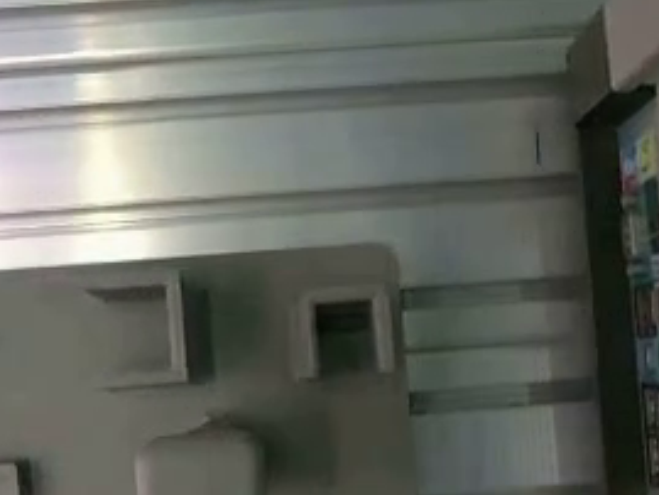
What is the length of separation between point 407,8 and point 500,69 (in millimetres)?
43

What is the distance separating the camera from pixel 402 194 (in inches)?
14.81

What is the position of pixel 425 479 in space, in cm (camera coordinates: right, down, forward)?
(3.6, 8.8, 36.2)

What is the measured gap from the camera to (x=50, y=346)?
0.353 meters

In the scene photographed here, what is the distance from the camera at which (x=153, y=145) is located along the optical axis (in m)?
0.374

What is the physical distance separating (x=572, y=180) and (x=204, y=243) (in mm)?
143

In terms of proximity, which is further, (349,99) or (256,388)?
(349,99)

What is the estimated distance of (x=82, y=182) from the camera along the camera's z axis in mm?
371

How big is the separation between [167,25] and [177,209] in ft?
0.234

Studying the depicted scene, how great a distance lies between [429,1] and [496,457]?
177 millimetres

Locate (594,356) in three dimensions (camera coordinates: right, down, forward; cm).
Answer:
(10.1, 4.2, 37.1)

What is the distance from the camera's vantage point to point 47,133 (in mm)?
373

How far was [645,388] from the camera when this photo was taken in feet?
1.137

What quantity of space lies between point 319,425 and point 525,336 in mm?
86

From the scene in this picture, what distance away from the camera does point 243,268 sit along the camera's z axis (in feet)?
1.189

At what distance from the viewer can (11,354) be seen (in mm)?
353

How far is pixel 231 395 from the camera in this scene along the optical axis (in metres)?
0.355

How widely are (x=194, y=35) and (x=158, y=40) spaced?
0.014m

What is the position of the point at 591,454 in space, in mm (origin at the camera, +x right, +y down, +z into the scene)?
(100, 79, 366)

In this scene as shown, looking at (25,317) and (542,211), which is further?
(542,211)

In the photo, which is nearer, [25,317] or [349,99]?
[25,317]
